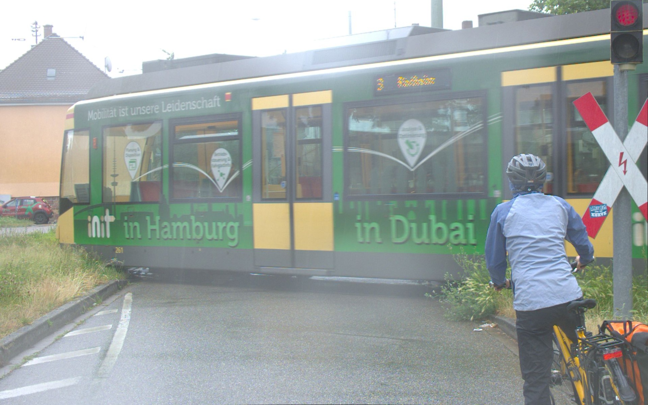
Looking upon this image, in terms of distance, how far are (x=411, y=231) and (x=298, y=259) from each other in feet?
6.76

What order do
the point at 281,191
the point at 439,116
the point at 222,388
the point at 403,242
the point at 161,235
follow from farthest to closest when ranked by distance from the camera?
the point at 161,235 > the point at 281,191 > the point at 403,242 > the point at 439,116 > the point at 222,388

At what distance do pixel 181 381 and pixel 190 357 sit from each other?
0.93 feet

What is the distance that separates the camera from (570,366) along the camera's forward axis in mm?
6315

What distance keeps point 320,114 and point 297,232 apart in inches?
64.3

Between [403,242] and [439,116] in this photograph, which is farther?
[403,242]

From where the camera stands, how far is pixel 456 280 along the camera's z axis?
12375mm

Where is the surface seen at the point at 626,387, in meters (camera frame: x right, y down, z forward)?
(1.41, 0.87, 5.34)

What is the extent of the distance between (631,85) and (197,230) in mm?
7334

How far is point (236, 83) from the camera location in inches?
657

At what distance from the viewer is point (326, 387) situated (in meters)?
8.57

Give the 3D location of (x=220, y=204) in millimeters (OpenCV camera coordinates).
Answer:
(-1469, 84, 16714)

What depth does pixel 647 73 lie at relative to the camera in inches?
475

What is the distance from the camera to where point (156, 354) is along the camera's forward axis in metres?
10.1

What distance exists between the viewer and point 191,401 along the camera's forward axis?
8203 millimetres

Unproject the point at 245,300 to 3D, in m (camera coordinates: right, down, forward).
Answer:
(-0.97, 1.30, 14.79)

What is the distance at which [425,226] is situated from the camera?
1409 cm

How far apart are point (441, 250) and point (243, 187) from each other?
3.59 meters

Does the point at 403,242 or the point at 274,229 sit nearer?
the point at 403,242

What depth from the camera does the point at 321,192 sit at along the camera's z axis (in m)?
15.3

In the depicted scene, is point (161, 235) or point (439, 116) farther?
point (161, 235)

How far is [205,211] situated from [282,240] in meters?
1.70

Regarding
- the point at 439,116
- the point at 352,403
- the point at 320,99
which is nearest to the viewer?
the point at 352,403
